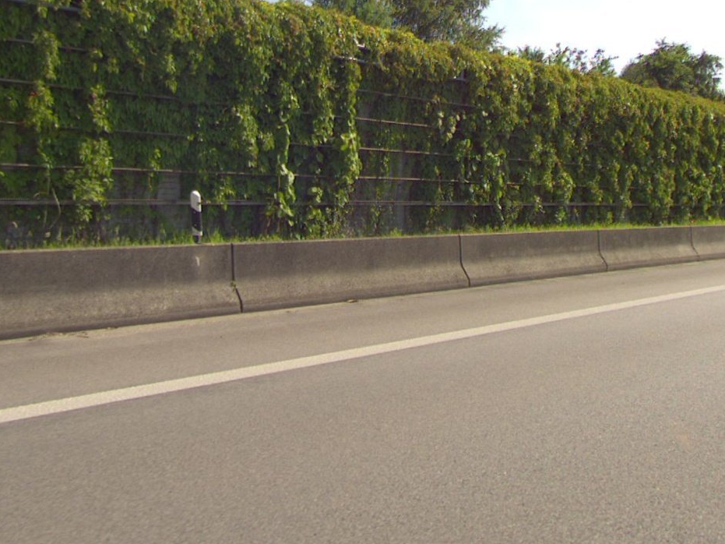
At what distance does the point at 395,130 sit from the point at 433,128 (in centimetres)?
105

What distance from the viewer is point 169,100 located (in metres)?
11.1

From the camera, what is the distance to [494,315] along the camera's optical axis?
10266 mm

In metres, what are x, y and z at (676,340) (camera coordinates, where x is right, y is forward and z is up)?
(3.32, 8.82, -0.67)

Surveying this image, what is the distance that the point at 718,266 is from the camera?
18734 millimetres

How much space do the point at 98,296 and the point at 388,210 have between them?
762 centimetres

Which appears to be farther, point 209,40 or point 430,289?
point 430,289

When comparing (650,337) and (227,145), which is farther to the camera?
(227,145)

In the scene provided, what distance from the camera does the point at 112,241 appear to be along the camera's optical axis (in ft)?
35.2

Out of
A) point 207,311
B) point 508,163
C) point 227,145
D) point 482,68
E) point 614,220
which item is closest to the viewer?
point 207,311

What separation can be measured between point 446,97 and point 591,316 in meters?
6.83

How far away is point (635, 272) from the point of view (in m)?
16.7

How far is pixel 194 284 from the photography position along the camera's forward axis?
960 cm

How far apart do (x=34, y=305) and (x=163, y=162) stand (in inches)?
148

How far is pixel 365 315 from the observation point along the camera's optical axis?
1011 cm

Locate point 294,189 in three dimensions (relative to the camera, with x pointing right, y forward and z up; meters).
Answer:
(-1.13, 12.70, 1.31)

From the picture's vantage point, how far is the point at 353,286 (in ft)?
37.9

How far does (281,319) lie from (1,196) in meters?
3.98

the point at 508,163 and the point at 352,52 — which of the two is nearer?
the point at 352,52

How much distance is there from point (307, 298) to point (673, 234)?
487 inches

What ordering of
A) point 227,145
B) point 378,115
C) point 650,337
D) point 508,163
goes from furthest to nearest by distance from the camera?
1. point 508,163
2. point 378,115
3. point 227,145
4. point 650,337

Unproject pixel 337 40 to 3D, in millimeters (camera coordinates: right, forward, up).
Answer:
(-438, 13080, 3830)

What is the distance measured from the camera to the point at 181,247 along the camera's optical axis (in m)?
9.48
